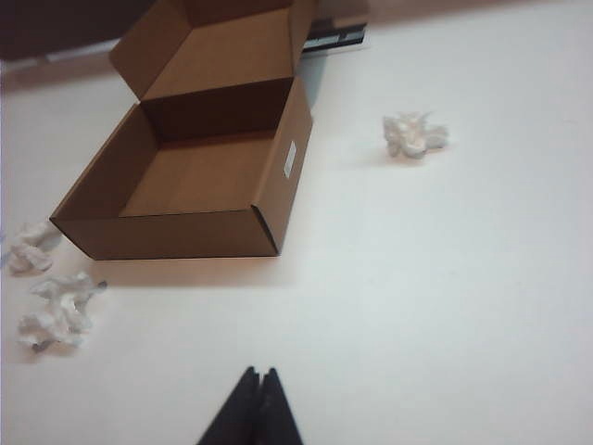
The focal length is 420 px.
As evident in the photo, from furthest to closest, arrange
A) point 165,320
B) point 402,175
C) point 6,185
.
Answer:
1. point 6,185
2. point 402,175
3. point 165,320

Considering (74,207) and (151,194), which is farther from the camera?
(151,194)

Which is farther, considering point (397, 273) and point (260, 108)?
point (260, 108)

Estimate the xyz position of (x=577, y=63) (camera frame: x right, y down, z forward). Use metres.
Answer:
(0.272, -0.156, 0.416)

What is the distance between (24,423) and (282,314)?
0.21m

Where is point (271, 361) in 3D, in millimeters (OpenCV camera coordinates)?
(-21, 99, 299)

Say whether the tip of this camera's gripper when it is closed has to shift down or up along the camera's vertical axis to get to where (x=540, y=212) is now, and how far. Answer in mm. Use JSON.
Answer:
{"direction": "up", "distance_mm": 43}

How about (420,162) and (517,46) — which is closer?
(420,162)

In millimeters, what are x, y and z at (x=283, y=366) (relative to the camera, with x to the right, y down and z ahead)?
(-12, 101, 294)

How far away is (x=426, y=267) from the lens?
31.4 centimetres

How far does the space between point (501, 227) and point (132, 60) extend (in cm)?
43.2

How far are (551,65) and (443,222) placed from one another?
0.23 metres

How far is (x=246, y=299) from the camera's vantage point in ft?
1.11

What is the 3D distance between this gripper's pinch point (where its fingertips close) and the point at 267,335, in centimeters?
22.3

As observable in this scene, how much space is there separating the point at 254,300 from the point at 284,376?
0.07m

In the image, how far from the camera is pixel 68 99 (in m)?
0.71

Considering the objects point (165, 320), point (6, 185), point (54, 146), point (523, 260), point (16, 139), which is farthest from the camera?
point (16, 139)

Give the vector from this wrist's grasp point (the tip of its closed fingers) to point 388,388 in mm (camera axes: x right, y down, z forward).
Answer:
(63, 68, 170)

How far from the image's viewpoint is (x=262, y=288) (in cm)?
34.2

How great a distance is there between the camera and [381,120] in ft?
1.46

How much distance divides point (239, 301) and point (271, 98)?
230mm

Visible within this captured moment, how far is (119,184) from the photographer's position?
0.46 meters

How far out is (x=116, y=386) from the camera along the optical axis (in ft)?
1.05

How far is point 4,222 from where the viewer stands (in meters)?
0.52

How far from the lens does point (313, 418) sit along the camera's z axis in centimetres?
26.6

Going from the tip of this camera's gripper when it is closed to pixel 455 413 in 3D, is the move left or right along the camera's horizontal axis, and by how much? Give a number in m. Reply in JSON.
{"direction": "right", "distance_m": 0.098}

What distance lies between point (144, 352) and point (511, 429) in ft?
0.85
